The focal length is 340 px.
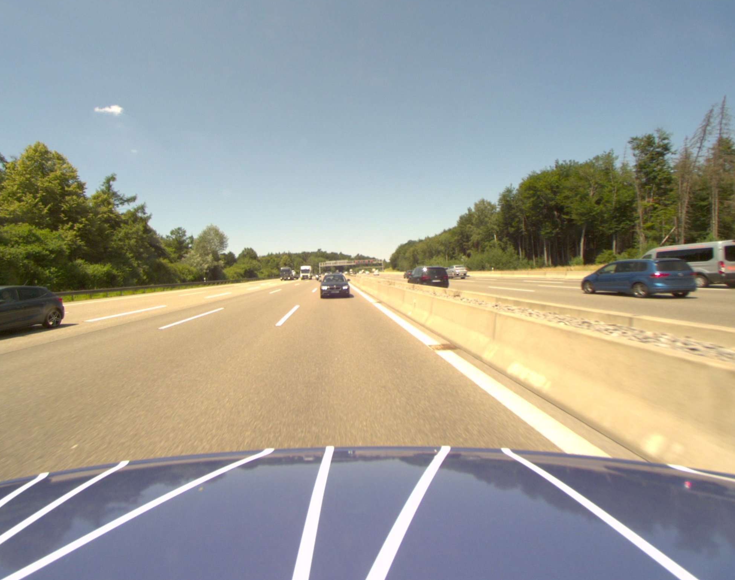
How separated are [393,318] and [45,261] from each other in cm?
3252

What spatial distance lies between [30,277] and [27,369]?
2825cm

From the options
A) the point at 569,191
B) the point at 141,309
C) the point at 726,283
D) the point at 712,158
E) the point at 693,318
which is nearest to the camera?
the point at 693,318

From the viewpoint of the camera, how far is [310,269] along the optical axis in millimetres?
78646

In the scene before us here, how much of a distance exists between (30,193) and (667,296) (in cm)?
5077

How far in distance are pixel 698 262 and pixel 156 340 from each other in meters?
18.0

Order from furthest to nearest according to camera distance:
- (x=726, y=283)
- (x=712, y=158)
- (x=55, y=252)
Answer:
(x=712, y=158), (x=55, y=252), (x=726, y=283)

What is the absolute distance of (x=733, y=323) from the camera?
9.72 m

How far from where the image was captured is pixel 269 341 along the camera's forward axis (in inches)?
323

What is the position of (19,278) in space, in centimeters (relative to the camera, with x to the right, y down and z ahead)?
(-2765, -85, 2403)

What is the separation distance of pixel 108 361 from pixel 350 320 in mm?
7043

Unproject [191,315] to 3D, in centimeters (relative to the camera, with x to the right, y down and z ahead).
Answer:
(-756, 109, 1379)

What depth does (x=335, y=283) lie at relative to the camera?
22.8 metres

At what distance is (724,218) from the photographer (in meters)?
72.9

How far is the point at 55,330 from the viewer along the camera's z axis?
10.3 metres

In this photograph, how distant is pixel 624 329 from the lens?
29.8 feet

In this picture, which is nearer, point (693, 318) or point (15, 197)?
point (693, 318)

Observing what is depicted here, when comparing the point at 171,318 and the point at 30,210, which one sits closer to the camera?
the point at 171,318

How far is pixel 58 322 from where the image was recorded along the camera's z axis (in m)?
10.2

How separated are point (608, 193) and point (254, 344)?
8227 cm

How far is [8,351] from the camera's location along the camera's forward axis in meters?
7.44

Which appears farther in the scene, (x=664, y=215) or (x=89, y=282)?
(x=664, y=215)

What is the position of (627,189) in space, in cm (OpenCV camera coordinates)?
(4827, -1921, 7050)
